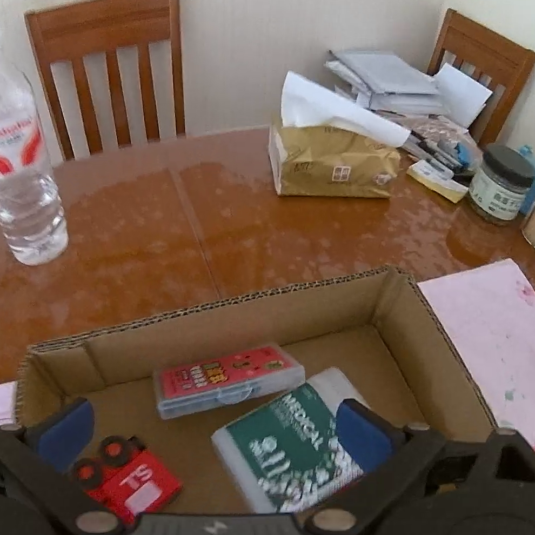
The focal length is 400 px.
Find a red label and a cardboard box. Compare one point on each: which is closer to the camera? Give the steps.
Red label: pixel (209, 375), depth ≈ 24.5 cm
Cardboard box: pixel (371, 323), depth ≈ 29.6 cm
Comparison: 24.5 < 29.6
Closer to the camera: red label
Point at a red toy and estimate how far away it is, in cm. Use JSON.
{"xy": [128, 480], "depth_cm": 20.0}
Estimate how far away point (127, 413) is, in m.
0.258
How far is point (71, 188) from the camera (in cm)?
43.2
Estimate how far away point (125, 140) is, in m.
1.033
